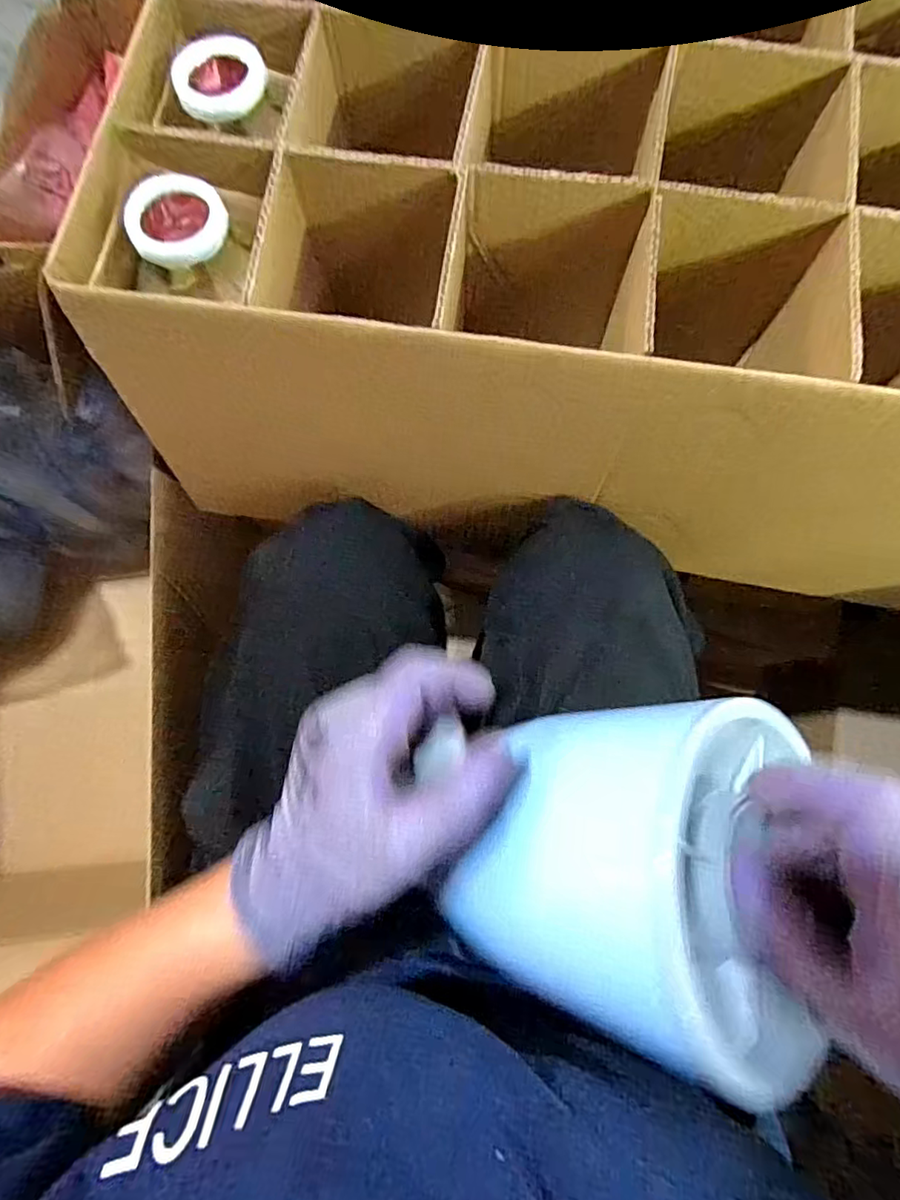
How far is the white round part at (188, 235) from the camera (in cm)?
34.4
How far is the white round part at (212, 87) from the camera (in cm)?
37.2
